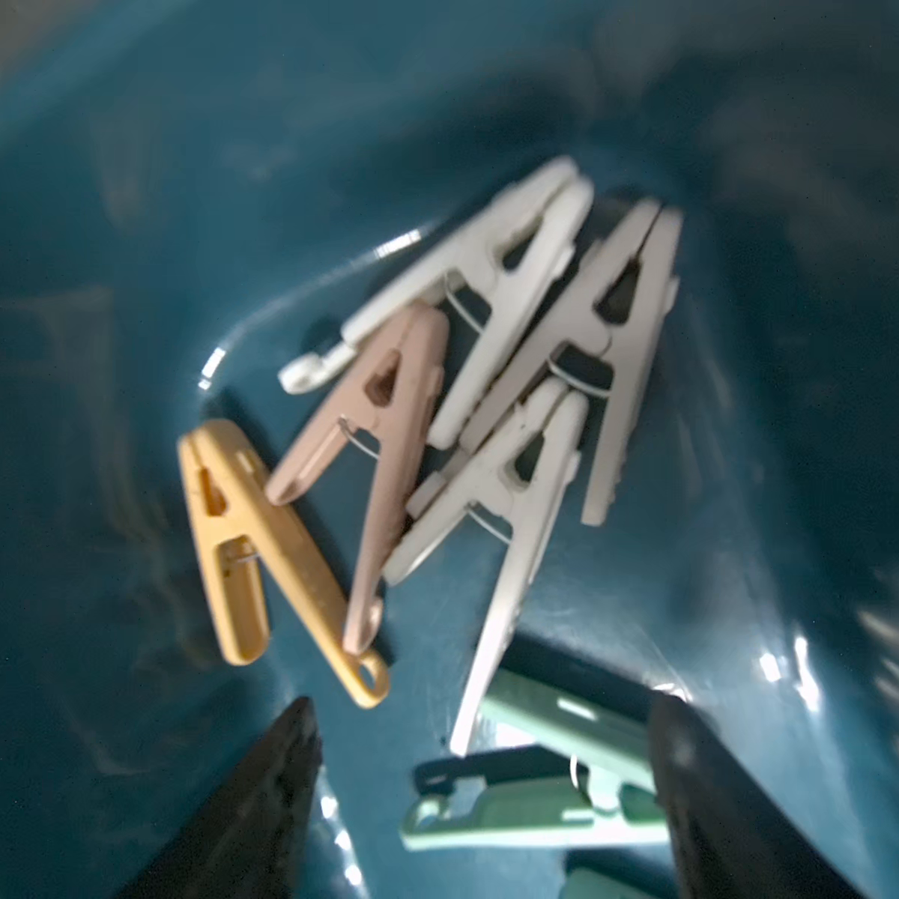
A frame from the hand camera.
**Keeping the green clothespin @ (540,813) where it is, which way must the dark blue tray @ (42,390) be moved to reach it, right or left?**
right

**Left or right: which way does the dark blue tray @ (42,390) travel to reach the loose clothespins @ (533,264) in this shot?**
right

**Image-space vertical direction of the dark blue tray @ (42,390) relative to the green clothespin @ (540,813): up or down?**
up

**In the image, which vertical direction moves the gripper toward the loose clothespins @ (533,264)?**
up

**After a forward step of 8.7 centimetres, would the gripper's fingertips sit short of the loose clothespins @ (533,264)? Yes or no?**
no

